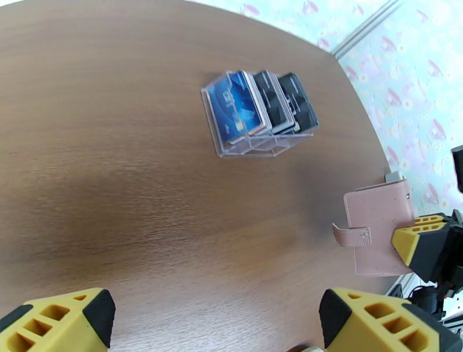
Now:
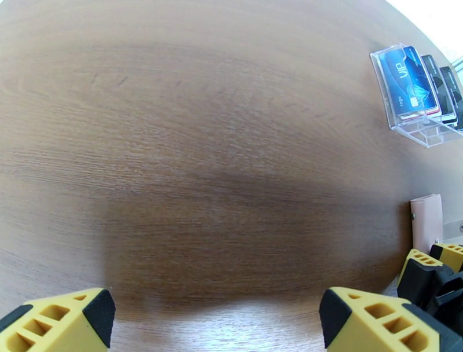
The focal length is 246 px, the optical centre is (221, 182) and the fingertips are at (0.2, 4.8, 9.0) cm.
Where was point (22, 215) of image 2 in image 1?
out of view
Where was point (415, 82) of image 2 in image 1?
[241, 106]
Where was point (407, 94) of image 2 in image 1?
[233, 120]
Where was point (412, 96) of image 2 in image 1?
[237, 121]
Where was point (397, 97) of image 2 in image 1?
[224, 126]
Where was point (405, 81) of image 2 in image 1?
[231, 108]
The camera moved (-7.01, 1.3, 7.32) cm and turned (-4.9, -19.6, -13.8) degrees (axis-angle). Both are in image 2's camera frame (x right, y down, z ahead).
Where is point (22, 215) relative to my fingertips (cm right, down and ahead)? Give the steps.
Same point in image 1: out of view, so can't triangulate
Estimated depth ~ 11.8 cm
Right of the camera ~ -13.2 cm
Down from the camera ~ 2.2 cm
Offset = (right, down, depth) - fingertips = (-13.2, 2.2, 11.8) - (0.2, 4.8, 9.0) = (-13.4, -2.6, 2.8) cm
Would closing now pinch that exact spot? no
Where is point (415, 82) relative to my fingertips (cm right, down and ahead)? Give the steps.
Same point in image 1: (241, 106)
Lens distortion: too large to triangulate
Estimated depth ~ 17.4 cm
Right of the camera ~ 20.6 cm
Down from the camera ~ -10.6 cm
Offset = (right, down, depth) - fingertips = (20.6, -10.6, 17.4) - (0.2, 4.8, 9.0) = (20.4, -15.4, 8.4) cm
Would closing now pinch that exact spot? no
